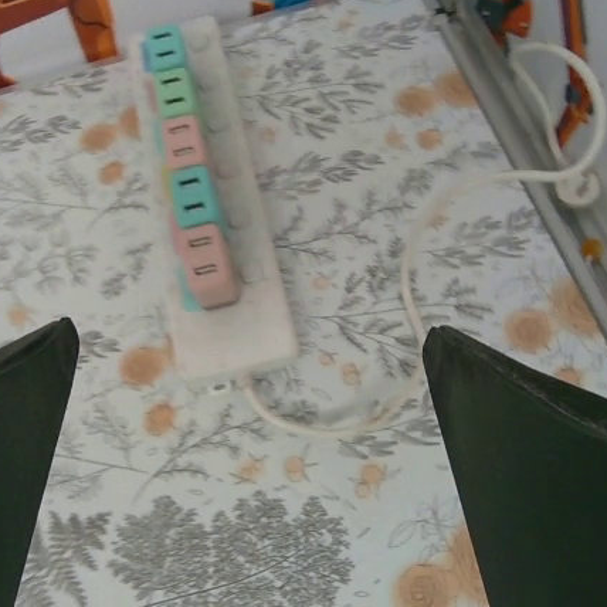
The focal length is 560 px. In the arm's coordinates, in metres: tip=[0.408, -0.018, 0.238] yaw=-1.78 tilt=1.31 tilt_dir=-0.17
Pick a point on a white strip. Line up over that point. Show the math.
White strip: pixel (243, 298)
Where the gripper would land: (300, 444)
Offset right in the picture ≈ -0.032 m
Offset up in the picture ≈ 0.087 m
Picture right, in the arm's axes = (cos(yaw), sin(yaw)) = (cos(-1.78), sin(-1.78)) = (-0.208, -0.978)
Picture up, in the arm's axes = (-sin(yaw), cos(yaw)) = (0.978, -0.208)
Move = offset right × picture right + offset up × picture up = -0.032 × (-0.208, -0.978) + 0.087 × (0.978, -0.208) = (0.092, 0.013) m
Target = tip + move = (0.408, -0.018) + (0.092, 0.013) = (0.500, -0.005) m
Length of the move = √(0.092² + 0.013²) = 0.093 m
Already lined up (within 0.02 m)? 0.093 ≥ 0.02, so no
